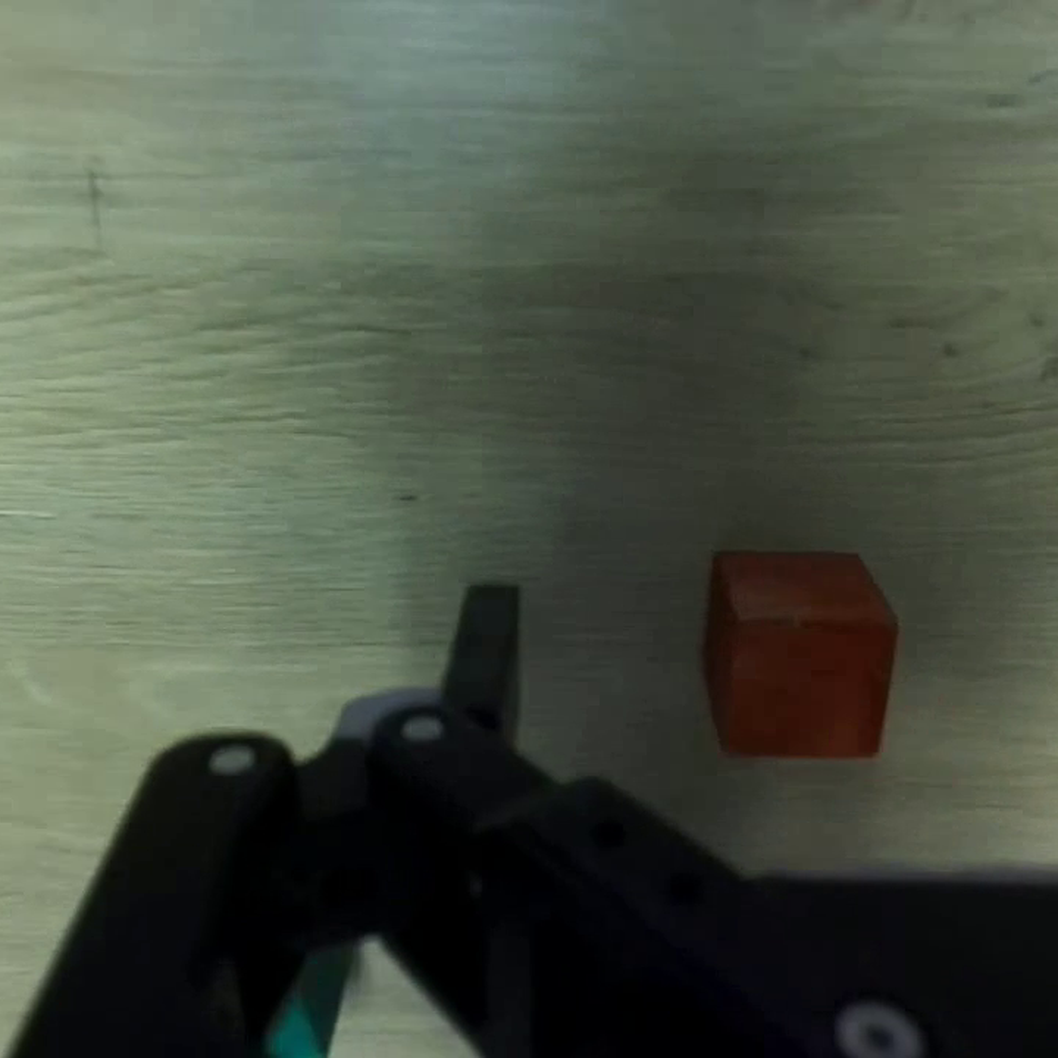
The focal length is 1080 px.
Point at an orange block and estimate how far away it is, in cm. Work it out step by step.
Pixel: (803, 675)
Edges: (798, 757), (802, 552)
Apparent span = sqrt((802 - 798)^2 + (757 - 552)^2) = 205 px
Physical span: about 5.2 cm
Depth = focal length * physical span / apparent span = 1080 * 5.2 / 205 = 27.4 cm
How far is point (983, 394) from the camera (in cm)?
27.1
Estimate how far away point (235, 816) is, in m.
0.100
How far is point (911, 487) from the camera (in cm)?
28.1
